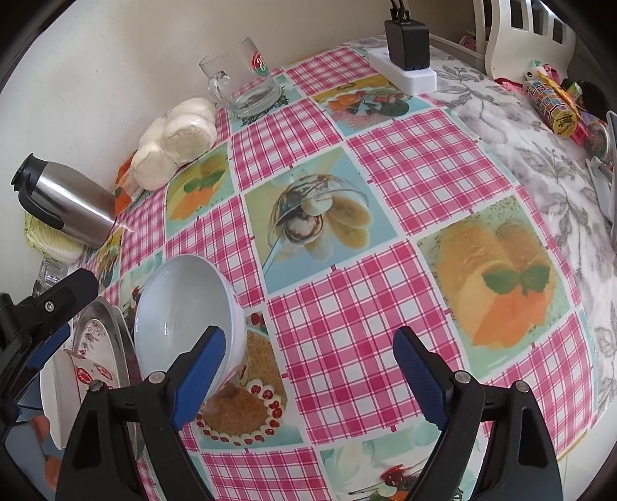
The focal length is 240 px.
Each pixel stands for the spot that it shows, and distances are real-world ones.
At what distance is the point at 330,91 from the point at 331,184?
0.170 m

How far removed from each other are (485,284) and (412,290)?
59 millimetres

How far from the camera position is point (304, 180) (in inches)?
8.60

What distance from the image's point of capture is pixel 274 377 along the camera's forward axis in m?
0.169

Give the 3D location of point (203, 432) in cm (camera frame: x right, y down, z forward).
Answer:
(-10.1, 16.2, 17.0)

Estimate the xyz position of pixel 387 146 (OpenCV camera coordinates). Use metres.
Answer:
(0.078, -0.116, 0.201)

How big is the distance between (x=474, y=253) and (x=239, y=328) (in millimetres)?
177

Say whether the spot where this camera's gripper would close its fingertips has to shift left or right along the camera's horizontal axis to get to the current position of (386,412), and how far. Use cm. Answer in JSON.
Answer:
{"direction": "right", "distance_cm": 5.4}

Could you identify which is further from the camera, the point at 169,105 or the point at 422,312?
the point at 169,105

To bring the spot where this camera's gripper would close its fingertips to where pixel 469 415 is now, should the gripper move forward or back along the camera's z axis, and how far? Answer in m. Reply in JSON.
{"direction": "back", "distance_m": 0.081}

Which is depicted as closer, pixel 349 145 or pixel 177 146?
pixel 349 145

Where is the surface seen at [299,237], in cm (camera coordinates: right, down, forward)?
(-0.7, -2.4, 20.0)

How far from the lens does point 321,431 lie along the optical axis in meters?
0.144

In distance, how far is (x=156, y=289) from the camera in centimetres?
17.6

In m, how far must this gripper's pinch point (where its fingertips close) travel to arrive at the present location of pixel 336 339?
0.044

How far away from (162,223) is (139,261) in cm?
6.6

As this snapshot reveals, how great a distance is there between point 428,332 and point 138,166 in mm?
398

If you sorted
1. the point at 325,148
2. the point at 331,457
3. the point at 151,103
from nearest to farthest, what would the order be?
1. the point at 331,457
2. the point at 325,148
3. the point at 151,103

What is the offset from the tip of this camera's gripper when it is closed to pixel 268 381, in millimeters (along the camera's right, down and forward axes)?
(-32, 55, 41)

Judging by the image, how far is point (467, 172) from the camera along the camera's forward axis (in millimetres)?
166

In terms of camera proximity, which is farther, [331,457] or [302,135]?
[302,135]

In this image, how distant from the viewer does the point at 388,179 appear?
18.9 cm

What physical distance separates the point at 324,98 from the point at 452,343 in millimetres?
308

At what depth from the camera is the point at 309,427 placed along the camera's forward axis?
14.7 cm

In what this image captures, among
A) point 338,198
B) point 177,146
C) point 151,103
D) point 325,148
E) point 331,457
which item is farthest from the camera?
point 151,103

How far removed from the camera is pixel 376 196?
189 millimetres

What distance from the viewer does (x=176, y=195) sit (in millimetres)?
284
